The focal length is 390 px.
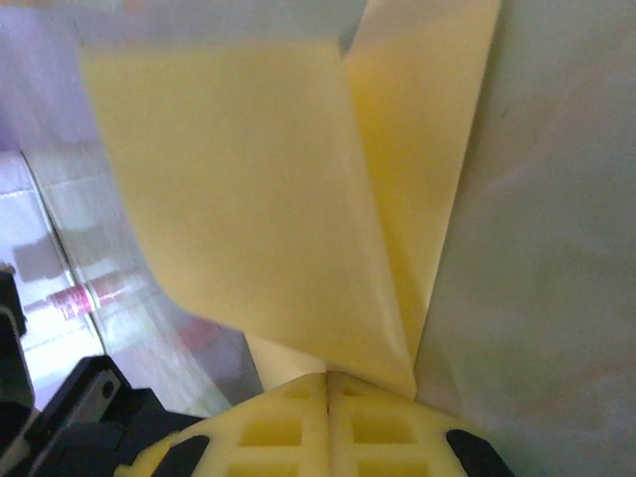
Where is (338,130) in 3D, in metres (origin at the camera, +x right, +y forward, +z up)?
(0.003, 0.063, 0.018)

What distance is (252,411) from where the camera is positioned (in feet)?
0.236

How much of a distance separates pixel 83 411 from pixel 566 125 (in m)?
0.163

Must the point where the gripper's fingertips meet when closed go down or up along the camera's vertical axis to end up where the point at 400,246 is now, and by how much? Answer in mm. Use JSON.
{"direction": "up", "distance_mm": 35}

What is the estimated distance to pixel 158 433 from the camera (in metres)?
0.116

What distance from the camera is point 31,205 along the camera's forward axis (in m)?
0.392

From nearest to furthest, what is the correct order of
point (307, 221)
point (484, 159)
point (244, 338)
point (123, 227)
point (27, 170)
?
point (484, 159), point (307, 221), point (244, 338), point (123, 227), point (27, 170)

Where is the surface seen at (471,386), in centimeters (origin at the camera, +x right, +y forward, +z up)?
(2.5, 6.4, -2.5)

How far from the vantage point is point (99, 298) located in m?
0.336

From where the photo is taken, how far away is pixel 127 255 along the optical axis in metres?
0.210

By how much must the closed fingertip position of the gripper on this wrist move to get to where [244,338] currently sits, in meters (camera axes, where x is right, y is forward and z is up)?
(-0.027, 0.036, 0.003)

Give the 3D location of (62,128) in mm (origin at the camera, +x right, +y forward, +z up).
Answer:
(-155, 229, 66)

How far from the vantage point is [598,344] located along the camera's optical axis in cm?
4.7

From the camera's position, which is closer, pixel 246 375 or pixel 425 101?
pixel 425 101

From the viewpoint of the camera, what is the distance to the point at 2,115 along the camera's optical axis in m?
0.419

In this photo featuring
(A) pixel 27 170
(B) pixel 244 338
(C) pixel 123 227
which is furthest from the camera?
(A) pixel 27 170

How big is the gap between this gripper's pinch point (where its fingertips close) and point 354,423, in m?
0.023

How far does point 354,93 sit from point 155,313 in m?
0.183

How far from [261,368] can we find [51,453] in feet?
0.216

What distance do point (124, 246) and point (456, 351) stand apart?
7.64 inches

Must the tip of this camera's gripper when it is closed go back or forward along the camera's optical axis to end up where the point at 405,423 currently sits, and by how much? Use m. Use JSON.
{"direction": "back", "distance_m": 0.024}

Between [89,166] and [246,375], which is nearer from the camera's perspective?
[246,375]

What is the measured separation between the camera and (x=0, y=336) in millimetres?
90

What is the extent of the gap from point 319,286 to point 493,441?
0.041 meters

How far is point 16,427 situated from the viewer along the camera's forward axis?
10.4 cm

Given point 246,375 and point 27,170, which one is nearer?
point 246,375

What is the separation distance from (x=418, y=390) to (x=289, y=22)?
7.2cm
